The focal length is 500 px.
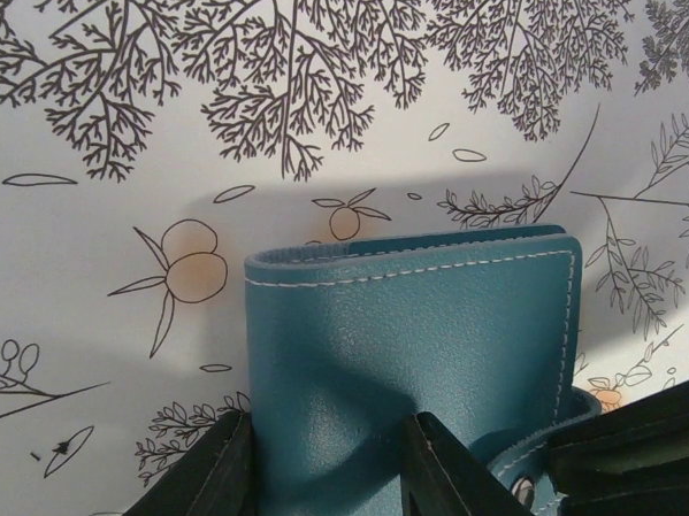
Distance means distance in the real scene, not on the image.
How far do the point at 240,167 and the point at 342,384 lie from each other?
42 millimetres

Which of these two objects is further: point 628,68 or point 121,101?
point 628,68

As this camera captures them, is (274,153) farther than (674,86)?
No

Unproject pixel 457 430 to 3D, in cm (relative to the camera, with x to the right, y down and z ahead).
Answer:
(2.2, 3.4, 10.0)

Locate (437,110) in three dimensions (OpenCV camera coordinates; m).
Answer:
(0.019, -0.030, 0.104)

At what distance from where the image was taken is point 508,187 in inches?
4.55

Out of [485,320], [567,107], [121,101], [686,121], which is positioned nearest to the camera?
[121,101]

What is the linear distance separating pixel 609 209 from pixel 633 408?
0.178 ft

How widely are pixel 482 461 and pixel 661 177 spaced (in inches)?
3.68

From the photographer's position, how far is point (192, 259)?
0.086 meters

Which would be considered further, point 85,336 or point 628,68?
point 628,68

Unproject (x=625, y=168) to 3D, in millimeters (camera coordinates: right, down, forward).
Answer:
(73, -23, 132)

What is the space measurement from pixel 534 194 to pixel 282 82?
0.066 meters

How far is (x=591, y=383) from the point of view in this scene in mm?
141

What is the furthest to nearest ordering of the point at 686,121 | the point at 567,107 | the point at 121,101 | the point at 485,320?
the point at 686,121 > the point at 567,107 > the point at 485,320 > the point at 121,101

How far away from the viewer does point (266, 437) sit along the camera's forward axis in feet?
0.281

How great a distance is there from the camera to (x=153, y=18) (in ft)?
0.253

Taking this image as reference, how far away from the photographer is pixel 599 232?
13.2 cm

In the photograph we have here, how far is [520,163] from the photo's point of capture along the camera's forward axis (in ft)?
0.380

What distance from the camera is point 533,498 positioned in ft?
0.355

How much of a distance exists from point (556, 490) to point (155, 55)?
0.117m

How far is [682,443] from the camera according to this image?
97 mm
